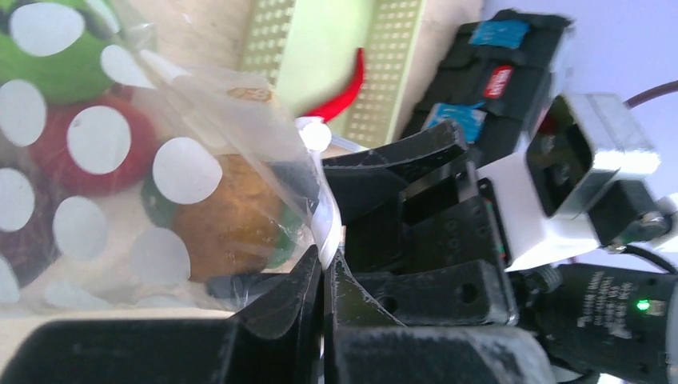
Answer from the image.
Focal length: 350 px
Query: Point x=347, y=176 closer than 80 millimeters to the lens?
Result: No.
Query: Depth comparison between point x=213, y=146 and point x=530, y=42: which is farther?
Result: Point x=530, y=42.
Query: i need the depth for point x=297, y=222
Result: About 141 millimeters.
